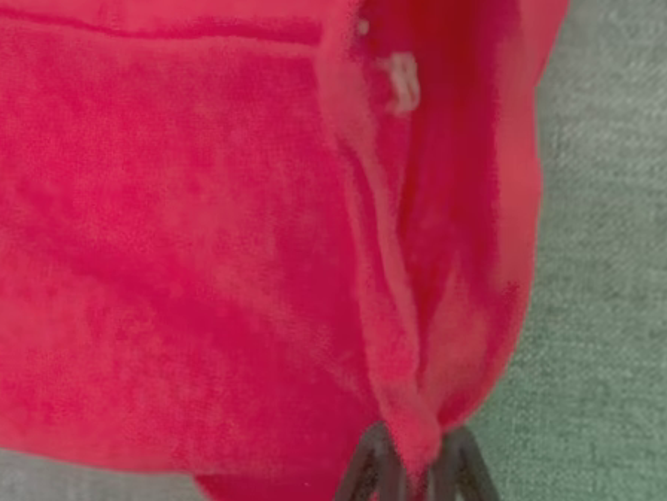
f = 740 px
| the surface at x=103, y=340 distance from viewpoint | 11.6 centimeters |
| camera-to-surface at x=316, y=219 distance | 10.4 centimeters |
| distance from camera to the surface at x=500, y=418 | 11.2 centimeters |
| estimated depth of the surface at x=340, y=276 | 10.4 centimeters |
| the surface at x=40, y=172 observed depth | 11.6 centimeters |
